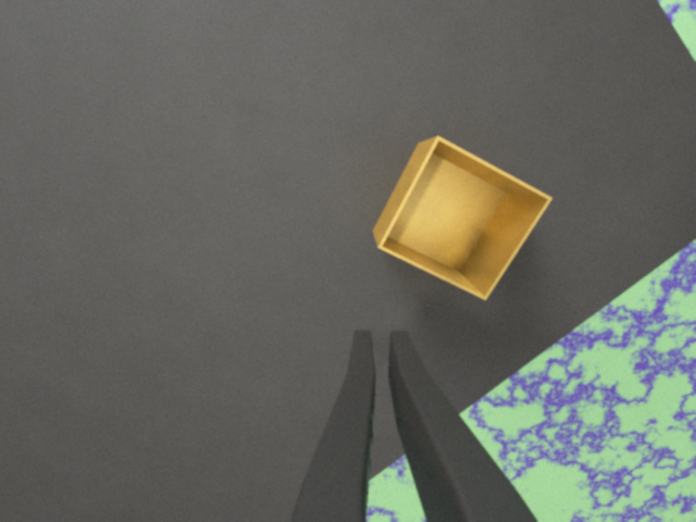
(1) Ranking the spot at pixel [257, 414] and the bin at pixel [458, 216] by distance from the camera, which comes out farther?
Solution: the spot at pixel [257, 414]
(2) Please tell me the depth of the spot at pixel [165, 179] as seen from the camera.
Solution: 11.6 inches
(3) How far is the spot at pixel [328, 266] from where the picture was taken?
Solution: 12.4 inches
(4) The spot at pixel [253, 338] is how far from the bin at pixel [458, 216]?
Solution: 9.2 inches
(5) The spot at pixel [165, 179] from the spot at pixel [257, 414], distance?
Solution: 10.3 inches
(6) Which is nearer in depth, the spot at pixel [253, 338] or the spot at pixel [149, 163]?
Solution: the spot at pixel [149, 163]
